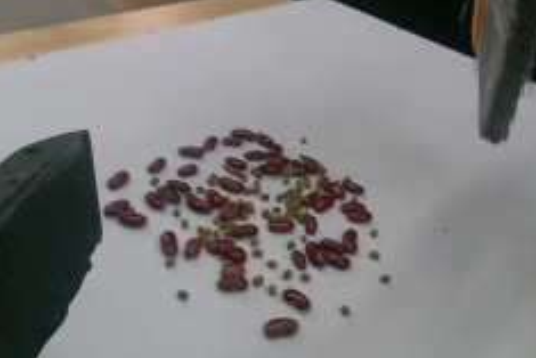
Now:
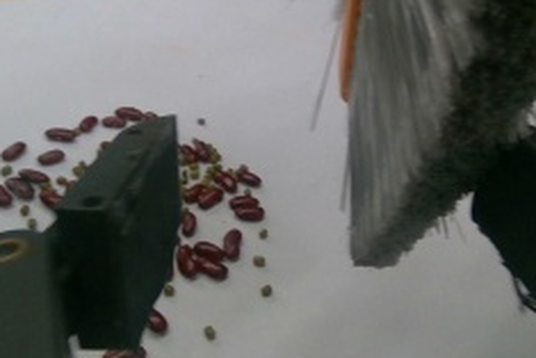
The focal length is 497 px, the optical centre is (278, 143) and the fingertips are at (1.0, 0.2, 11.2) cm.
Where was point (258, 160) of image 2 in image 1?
[359, 172]
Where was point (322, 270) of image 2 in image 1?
[431, 263]
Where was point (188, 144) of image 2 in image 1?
[297, 159]
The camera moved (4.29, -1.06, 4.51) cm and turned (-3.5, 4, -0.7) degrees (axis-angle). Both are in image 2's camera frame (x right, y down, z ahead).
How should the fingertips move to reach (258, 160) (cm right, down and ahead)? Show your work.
Match in image 1: (359, 172)
Lens distortion: small
Corrected for the turn = (359, 172) rotated by (3.5, -4, 0.7) degrees = (323, 142)
Disparity in x = 323 - 258 = 65 px
Pixels from centre = 323 - 278 = 45 px
Depth = (focal length * move right - pixels from centre * move ahead) / disparity = (497 * 4.29 - 45 * 4.51) / 65 = (2132.13 - 202.95) / 65 = 1929.18 / 65 = 29.7 cm
Right of the camera = (x - centre x) * depth / focal length = (258 - 278) * 29.7 / 497 = -1.2 cm
Down from the camera = (y - centre y) * depth / focal length = (160 - 143) * 29.7 / 497 = 1.0 cm
From the fingertips = (right, down, depth) - fingertips = (-1.2, 1.0, 29.7) - (1.0, 0.2, 11.2) = (-2.2, 0.8, 18.5) cm
Between the fingers? no
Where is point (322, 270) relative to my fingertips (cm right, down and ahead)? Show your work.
Match in image 1: (431, 263)
Lens distortion: small
Corrected for the turn = (431, 263) rotated by (3.5, -4, 0.7) degrees = (391, 231)
Disparity in x = 391 - 322 = 69 px
Pixels from centre = 391 - 278 = 113 px
Depth = (focal length * move right - pixels from centre * move ahead) / disparity = (497 * 4.29 - 113 * 4.51) / 69 = (2132.13 - 509.63) / 69 = 1622.5 / 69 = 23.5 cm
Right of the camera = (x - centre x) * depth / focal length = (322 - 278) * 23.5 / 497 = 2.1 cm
Down from the camera = (y - centre y) * depth / focal length = (270 - 143) * 23.5 / 497 = 6.0 cm
From the fingertips = (right, down, depth) - fingertips = (2.1, 6.0, 23.5) - (1.0, 0.2, 11.2) = (1.1, 5.8, 12.3) cm
Between the fingers? no
